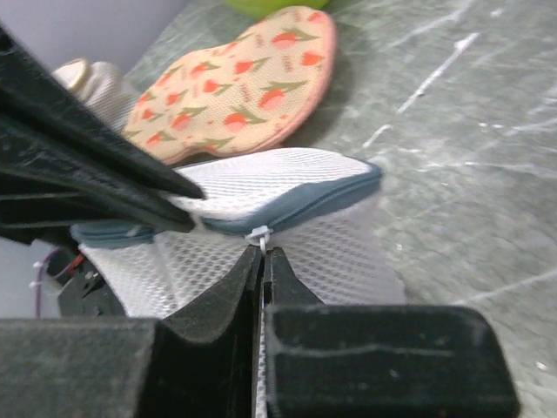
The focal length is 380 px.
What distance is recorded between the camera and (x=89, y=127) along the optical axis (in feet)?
0.387

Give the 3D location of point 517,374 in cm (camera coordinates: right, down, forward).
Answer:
(14.7, 10.1, 22.9)

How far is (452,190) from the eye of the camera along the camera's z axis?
29.5cm

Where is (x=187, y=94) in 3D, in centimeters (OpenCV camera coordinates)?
(-11.0, -13.8, 45.5)

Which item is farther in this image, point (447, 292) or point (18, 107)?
point (447, 292)

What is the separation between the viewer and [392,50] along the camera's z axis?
0.380m

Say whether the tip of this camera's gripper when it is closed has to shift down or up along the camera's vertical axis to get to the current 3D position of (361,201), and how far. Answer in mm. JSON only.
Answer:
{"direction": "up", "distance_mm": 21}

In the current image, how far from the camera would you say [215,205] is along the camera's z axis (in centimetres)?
14.1

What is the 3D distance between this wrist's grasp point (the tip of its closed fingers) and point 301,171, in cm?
3.7

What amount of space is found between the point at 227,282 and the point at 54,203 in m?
0.090

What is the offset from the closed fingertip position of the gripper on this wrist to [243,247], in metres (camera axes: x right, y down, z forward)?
(-0.009, -0.003, 0.001)

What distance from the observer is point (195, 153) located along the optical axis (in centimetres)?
44.9

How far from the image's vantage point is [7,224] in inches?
5.73

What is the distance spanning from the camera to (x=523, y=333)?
235 mm

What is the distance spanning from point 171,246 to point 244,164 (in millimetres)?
47

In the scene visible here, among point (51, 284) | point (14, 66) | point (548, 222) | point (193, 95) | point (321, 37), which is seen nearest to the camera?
point (14, 66)

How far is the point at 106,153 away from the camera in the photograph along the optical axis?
0.122m

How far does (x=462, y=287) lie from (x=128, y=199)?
0.234 m

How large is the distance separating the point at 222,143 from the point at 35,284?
0.372 metres

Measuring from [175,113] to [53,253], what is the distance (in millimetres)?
299

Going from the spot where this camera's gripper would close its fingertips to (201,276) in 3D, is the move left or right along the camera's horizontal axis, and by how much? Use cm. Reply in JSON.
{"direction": "left", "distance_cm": 2.7}

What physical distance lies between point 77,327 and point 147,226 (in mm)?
124

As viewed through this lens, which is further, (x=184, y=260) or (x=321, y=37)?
(x=321, y=37)

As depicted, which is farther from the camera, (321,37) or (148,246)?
(321,37)

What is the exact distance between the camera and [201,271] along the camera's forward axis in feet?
0.516

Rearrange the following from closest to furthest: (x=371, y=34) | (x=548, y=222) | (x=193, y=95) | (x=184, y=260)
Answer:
(x=184, y=260)
(x=548, y=222)
(x=371, y=34)
(x=193, y=95)

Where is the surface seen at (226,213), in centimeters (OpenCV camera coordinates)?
(-1.9, 0.2, 13.9)
